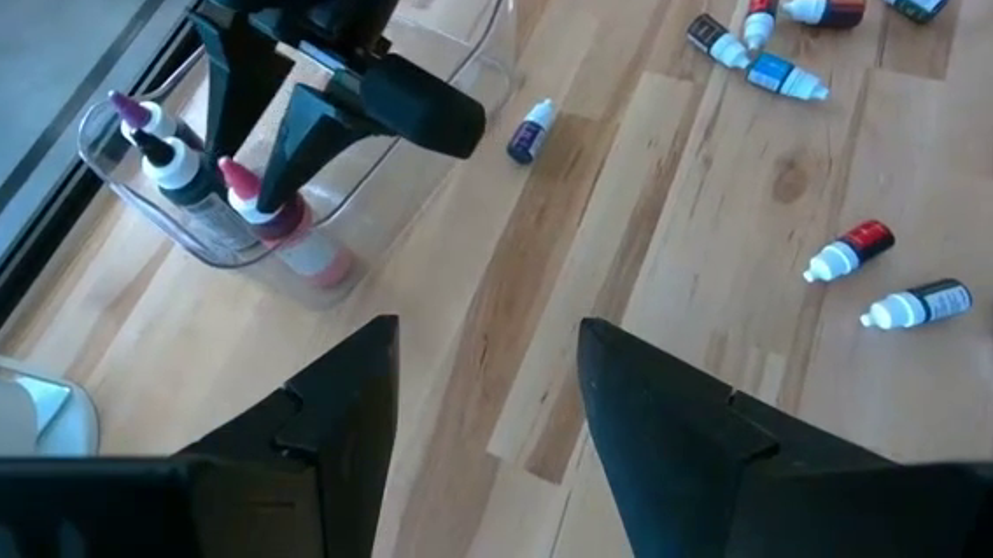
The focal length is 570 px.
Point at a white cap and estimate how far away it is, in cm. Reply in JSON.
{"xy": [176, 174], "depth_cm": 31.1}
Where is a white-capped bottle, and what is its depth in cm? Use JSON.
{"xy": [936, 301], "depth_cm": 28.9}
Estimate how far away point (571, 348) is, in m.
0.33
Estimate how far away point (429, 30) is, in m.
0.45
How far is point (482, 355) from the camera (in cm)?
34.0
